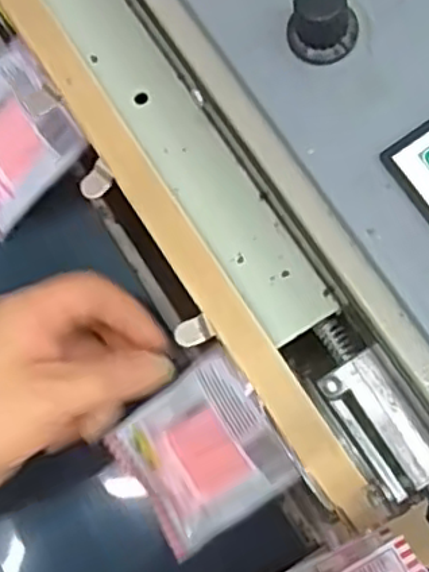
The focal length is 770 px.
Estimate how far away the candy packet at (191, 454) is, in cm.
34.6
